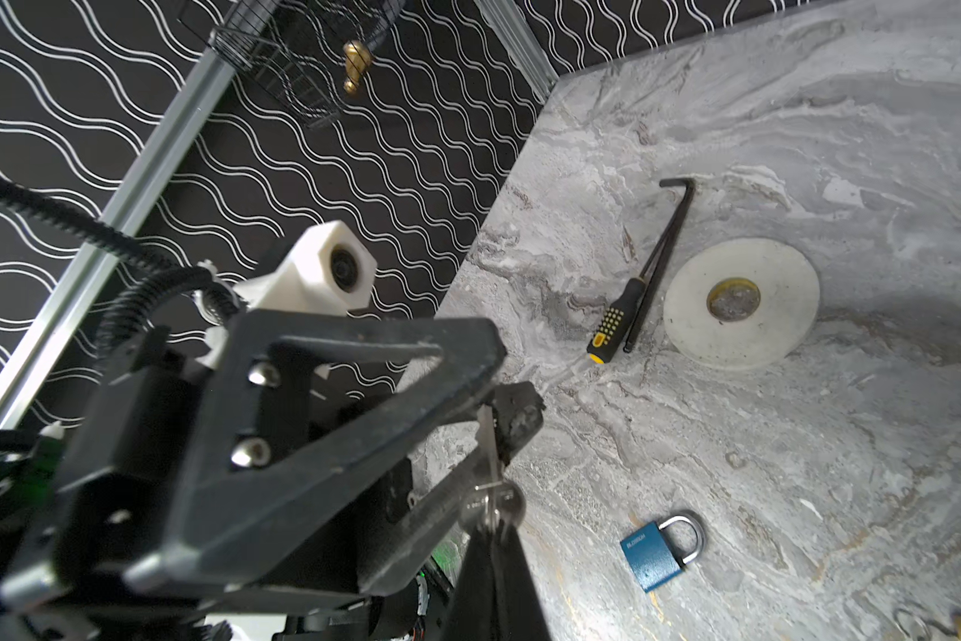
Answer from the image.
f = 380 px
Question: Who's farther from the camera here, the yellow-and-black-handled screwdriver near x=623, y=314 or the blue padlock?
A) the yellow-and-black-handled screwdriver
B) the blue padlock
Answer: A) the yellow-and-black-handled screwdriver

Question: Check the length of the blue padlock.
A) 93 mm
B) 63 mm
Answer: B) 63 mm

